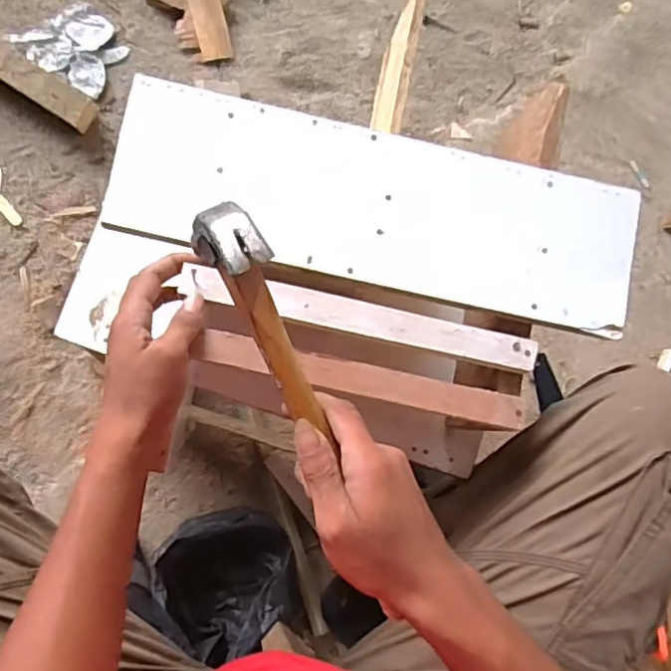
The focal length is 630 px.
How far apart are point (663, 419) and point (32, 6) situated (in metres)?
0.948

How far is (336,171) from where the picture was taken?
1.616ft

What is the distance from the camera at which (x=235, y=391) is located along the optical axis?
592mm

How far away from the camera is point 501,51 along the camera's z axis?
1.056 meters

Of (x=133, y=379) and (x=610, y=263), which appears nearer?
(x=133, y=379)

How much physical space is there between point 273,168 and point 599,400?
307 millimetres

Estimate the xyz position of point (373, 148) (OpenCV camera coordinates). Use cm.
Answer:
(2.6, -14.1, 50.3)

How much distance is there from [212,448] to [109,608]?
1.540ft

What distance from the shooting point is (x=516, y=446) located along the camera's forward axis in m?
0.547

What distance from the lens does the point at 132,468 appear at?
39.3 centimetres

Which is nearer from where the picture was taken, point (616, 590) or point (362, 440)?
point (362, 440)

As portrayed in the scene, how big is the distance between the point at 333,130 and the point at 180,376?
227mm

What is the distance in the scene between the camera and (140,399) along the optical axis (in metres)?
0.400

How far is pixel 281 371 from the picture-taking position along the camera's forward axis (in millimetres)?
375

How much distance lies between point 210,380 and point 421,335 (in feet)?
0.739

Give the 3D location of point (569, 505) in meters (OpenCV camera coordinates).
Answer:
(0.173, 0.130, 0.482)

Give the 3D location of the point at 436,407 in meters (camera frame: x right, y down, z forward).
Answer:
(0.073, 0.057, 0.476)

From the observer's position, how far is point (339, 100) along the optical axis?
989mm

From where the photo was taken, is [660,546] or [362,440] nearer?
[362,440]

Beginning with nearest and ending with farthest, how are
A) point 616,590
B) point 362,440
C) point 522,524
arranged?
1. point 362,440
2. point 616,590
3. point 522,524

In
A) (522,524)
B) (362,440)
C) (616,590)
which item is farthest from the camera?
(522,524)

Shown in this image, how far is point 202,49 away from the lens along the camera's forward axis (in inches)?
36.86

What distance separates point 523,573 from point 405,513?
17.8 cm
